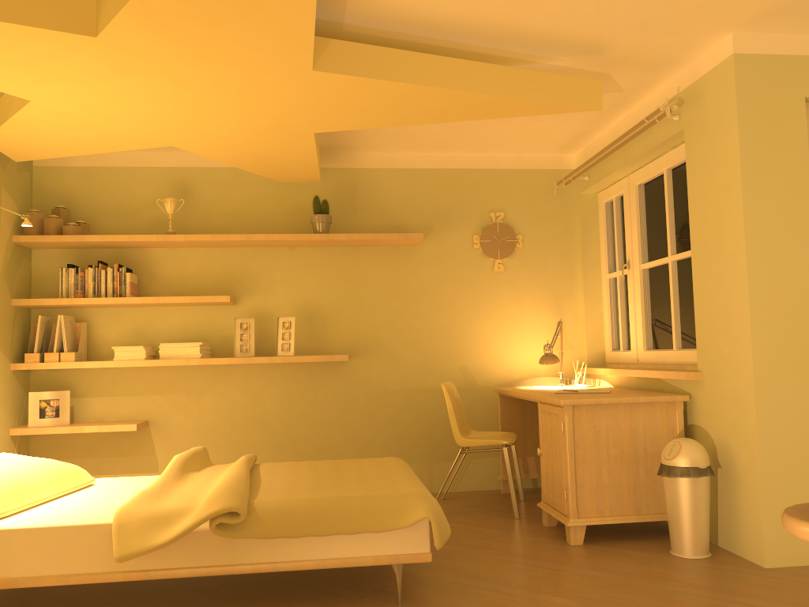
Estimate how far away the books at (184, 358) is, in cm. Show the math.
Edge pixels: (159, 359), (210, 356)
Physical span ≈ 33.7 cm
Span in the image = √((210 − 159)² + (359 − 356)²) = 51 px
Focal length ≈ 700 px
Distance from the camera = focal length × physical span ÷ span in the image = 700 × 33.7 ÷ 51 = 462.5 cm
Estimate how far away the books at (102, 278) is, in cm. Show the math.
Edge pixels: (102, 260), (103, 297)
Physical span ≈ 24.0 cm
Span in the image = √((103 − 102)² + (297 − 260)²) = 37 px
Distance from the camera = focal length × physical span ÷ span in the image = 700 × 24.0 ÷ 37 = 454.1 cm
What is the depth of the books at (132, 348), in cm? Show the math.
Edge pixels: (112, 348), (152, 347)
Physical span ≈ 26.4 cm
Span in the image = √((152 − 112)² + (348 − 347)²) = 40 px
Distance from the camera = focal length × physical span ÷ span in the image = 700 × 26.4 ÷ 40 = 462.0 cm
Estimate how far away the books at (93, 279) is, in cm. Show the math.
Edge pixels: (93, 265), (92, 297)
Physical span ≈ 20.6 cm
Span in the image = √((93 − 92)² + (297 − 265)²) = 32 px
Distance from the camera = focal length × physical span ÷ span in the image = 700 × 20.6 ÷ 32 = 450.6 cm
